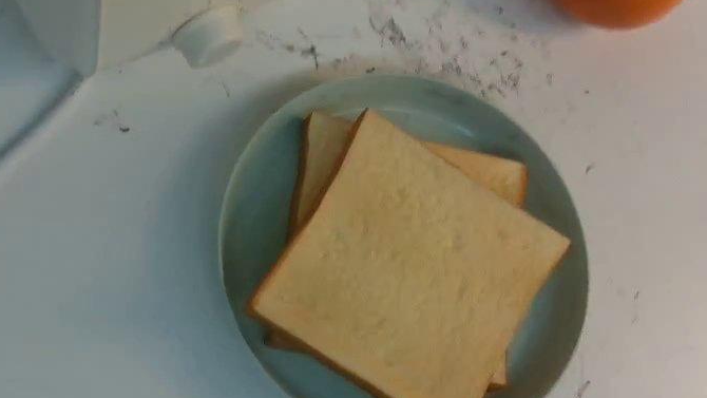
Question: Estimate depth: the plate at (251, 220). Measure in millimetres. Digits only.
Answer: 440

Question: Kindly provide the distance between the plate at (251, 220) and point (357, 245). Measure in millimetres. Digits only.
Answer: 52

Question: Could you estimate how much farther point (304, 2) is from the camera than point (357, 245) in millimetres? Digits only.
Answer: 80

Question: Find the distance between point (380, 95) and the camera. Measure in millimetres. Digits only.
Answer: 471

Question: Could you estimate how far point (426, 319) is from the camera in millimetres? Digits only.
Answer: 426

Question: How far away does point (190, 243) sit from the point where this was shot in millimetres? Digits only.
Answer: 438

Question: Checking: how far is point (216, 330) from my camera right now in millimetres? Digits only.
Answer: 432

